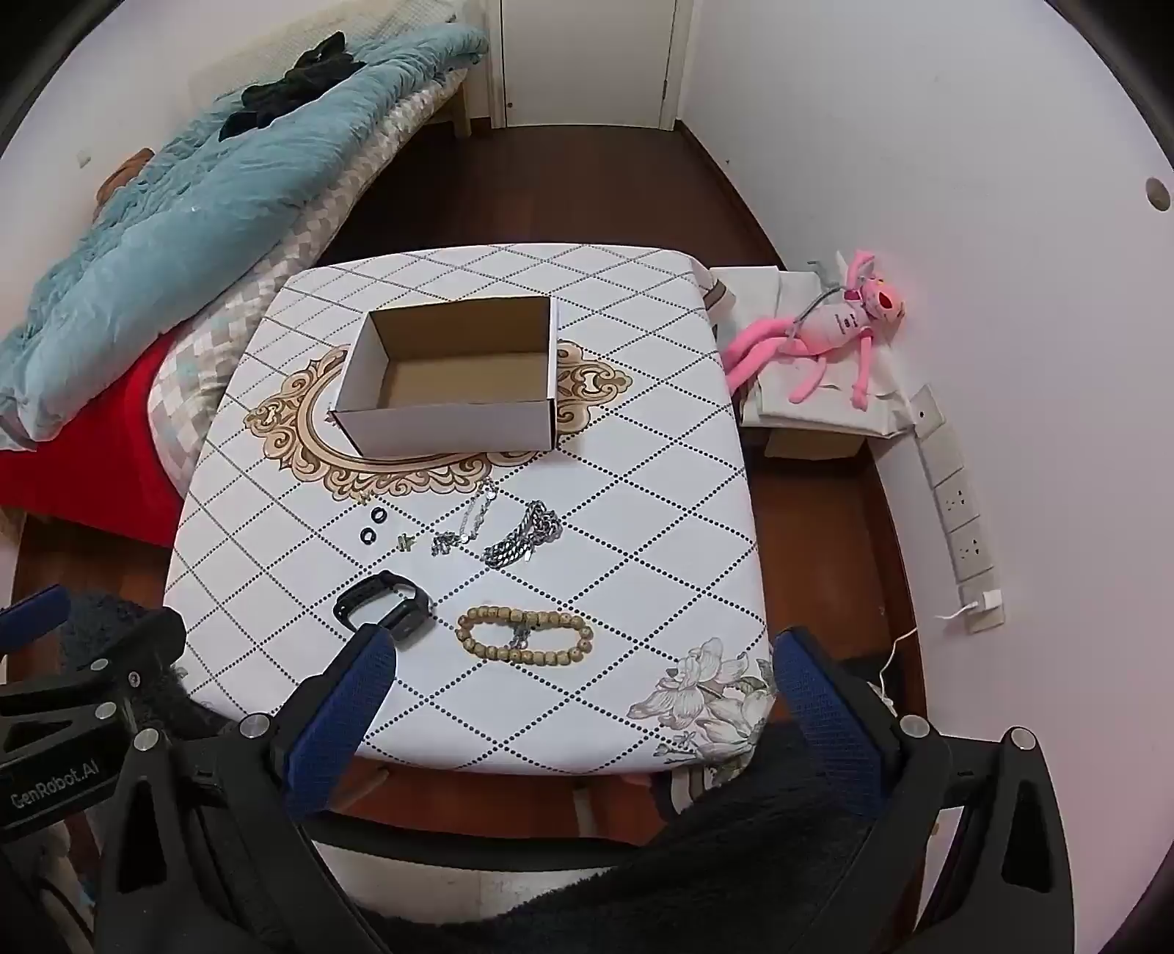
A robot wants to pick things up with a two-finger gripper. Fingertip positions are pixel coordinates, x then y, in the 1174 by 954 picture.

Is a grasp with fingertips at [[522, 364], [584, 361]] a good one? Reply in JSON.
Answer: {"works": true}

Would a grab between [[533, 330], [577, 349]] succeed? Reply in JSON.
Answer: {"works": false, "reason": "off_balance"}

